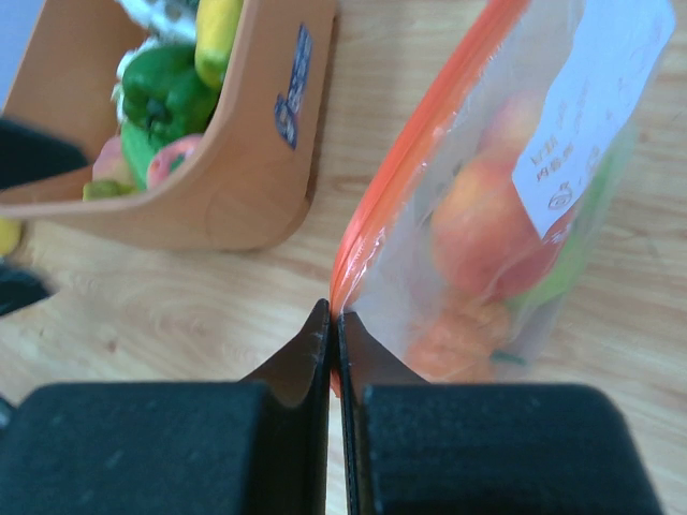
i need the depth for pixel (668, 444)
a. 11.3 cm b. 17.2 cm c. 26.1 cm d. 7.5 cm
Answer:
c
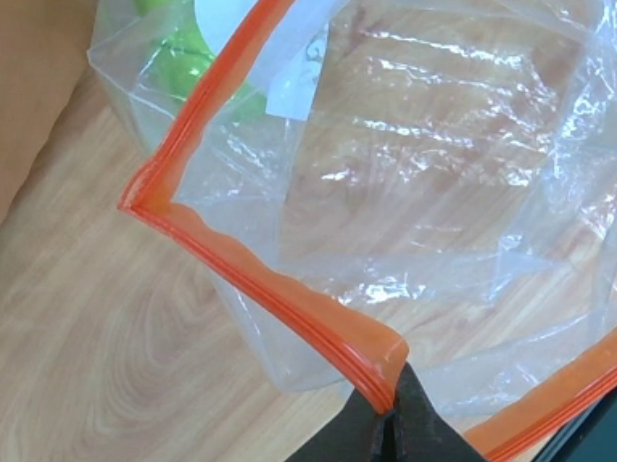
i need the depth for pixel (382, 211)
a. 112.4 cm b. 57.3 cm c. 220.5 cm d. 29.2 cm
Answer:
d
